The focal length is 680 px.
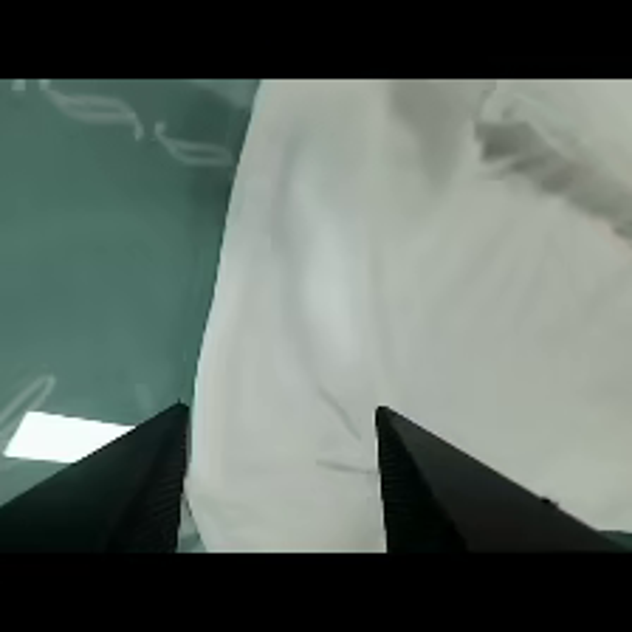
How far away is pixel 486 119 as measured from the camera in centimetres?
27.9

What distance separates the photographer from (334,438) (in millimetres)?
325

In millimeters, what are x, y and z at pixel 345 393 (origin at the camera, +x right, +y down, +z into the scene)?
(24, 31, 313)

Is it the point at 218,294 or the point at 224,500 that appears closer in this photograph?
the point at 218,294

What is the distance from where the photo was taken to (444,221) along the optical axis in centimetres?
29.4

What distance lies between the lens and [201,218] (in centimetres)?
22.8

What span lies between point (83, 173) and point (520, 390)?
0.960 ft

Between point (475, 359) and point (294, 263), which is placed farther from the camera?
point (475, 359)

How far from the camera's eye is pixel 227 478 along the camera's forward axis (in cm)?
29.7

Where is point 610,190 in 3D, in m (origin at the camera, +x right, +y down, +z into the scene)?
(0.164, -0.071, 0.350)

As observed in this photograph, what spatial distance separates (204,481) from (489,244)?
169 millimetres

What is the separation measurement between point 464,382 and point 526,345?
0.047 metres

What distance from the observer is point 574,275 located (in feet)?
1.218

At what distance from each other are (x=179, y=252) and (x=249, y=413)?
0.281 ft

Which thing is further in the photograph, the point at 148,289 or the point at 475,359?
the point at 475,359

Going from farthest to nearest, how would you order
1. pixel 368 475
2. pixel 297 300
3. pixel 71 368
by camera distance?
pixel 368 475, pixel 297 300, pixel 71 368

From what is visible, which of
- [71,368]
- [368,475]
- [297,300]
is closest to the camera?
[71,368]

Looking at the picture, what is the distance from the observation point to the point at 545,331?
38.4 centimetres

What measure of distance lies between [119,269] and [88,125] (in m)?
0.047

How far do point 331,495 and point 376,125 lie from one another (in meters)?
0.187

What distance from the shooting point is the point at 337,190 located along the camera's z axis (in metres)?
0.254

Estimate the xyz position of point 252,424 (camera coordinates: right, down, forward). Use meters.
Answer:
(-0.018, 0.042, 0.289)

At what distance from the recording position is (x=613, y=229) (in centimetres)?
37.1
